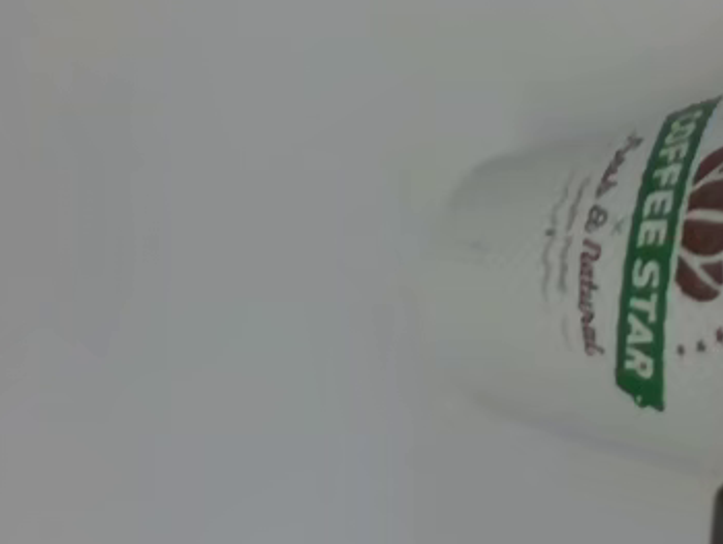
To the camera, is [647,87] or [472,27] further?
[472,27]

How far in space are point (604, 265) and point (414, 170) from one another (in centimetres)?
12.9

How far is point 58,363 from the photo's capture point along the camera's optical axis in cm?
44.2

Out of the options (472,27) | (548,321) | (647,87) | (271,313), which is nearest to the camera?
(548,321)

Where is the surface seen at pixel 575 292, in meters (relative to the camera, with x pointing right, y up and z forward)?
(0.039, -0.004, 0.229)

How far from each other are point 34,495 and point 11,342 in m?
0.054

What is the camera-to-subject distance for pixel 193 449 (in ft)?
1.310

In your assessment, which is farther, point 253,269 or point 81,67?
point 81,67

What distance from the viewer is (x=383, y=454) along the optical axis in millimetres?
351

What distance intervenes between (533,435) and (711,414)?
0.117 m

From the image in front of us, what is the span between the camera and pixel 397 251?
1.146 feet

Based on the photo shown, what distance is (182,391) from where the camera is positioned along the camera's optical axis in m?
0.403

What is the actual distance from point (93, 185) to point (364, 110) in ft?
0.384

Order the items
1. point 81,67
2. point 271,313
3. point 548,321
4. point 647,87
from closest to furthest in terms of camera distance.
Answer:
point 548,321, point 647,87, point 271,313, point 81,67

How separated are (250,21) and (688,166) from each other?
203mm

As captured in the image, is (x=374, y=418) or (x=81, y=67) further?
(x=81, y=67)

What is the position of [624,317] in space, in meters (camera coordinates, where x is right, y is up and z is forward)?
(0.046, -0.008, 0.217)

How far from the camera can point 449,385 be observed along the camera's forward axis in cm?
33.7

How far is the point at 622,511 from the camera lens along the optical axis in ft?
0.995

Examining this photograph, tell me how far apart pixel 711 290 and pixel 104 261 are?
267 mm

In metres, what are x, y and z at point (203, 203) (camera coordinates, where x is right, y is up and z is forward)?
(-0.049, 0.021, 0.398)

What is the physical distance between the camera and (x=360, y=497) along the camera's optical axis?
0.356 meters

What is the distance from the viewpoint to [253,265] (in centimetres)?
38.4
